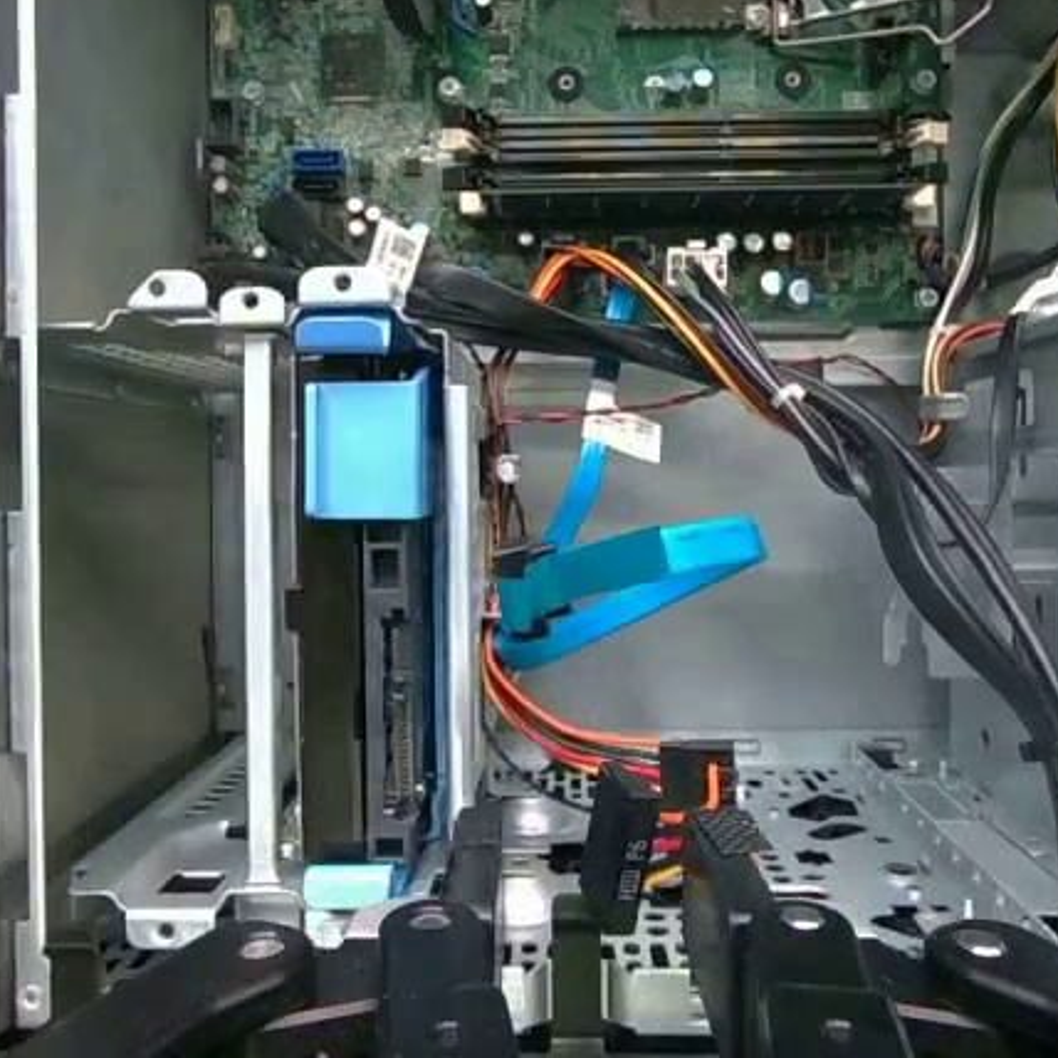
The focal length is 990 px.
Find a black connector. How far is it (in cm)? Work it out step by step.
Pixel: (629, 826)
Edge pixels: (603, 930), (633, 777)
Apparent span = sqrt((633 - 603)**2 + (930 - 777)**2) = 156 px
Actual span ~ 2.8 cm
Distance = focal length * actual span / apparent span = 990 * 2.8 / 156 = 17.8 cm
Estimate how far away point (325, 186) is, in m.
0.320
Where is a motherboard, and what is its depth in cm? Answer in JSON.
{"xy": [688, 72], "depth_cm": 32.4}
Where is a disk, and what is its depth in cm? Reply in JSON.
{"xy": [362, 639], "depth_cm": 19.2}
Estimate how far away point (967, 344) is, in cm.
29.6
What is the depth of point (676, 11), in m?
0.322
